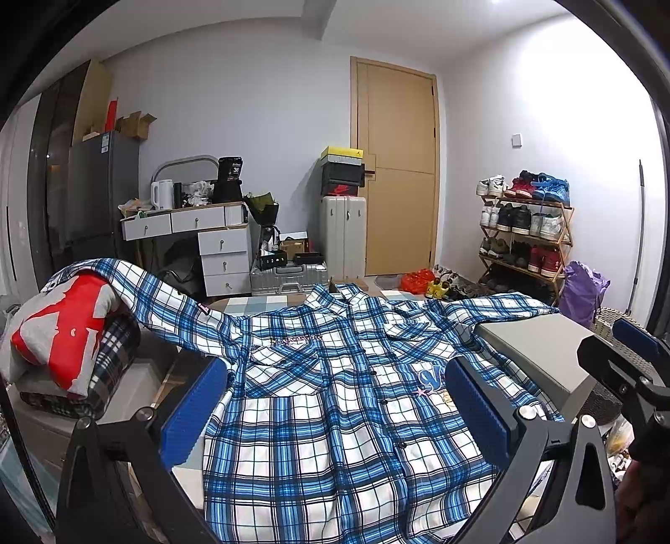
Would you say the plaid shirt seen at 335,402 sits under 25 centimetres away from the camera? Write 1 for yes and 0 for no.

0

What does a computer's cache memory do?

It keeps frequently used data close to the processor so it can be reached faster.

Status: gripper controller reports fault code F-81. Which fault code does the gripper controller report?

F-81

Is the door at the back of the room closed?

Yes, it is closed.

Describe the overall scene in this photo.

A blue, white and black plaid shirt is spread out in the middle of a lived-in room, with dark gripper jaws with blue pads reaching in from the edges. Behind it are a white desk with drawers, a pale suitcase with boxes stacked on top, and a wooden door. A rack full of shoes stands against the wall on the right, and a red and white cushion sits on the left.

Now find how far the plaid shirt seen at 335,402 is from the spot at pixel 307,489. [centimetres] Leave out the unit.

16.7

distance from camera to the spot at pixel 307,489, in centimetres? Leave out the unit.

24.9

